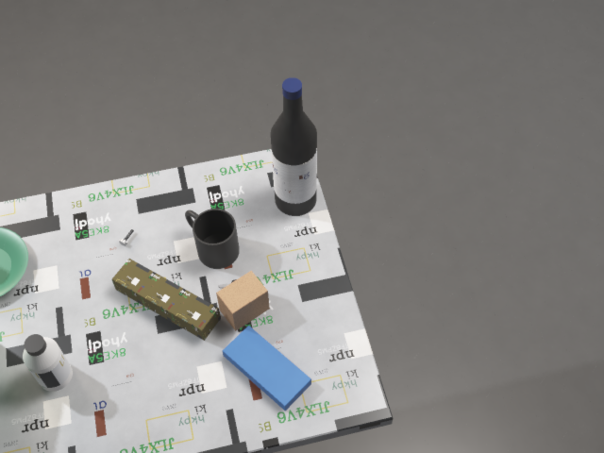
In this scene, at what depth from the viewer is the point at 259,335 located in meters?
1.331

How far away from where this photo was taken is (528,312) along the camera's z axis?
7.671ft

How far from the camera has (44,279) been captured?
1417 mm

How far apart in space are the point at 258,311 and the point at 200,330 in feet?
0.332

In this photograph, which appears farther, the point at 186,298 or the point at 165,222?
the point at 165,222

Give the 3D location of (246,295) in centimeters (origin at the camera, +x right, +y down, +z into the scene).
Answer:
(-8.8, 11.1, 132.3)

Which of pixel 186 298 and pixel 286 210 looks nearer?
pixel 186 298

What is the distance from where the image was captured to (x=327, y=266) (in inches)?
56.10

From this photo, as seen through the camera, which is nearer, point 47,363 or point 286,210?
point 47,363

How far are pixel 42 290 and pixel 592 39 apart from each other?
224.4 centimetres

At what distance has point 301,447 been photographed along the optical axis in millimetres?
2135

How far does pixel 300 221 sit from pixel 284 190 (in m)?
0.081

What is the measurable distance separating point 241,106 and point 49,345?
164.6cm

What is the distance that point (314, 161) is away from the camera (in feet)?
4.538

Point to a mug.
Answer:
(214,232)

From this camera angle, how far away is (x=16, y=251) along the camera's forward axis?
143.5 cm

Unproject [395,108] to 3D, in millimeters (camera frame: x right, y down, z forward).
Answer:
(313, -395, 2758)

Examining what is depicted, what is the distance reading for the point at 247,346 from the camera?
1321mm
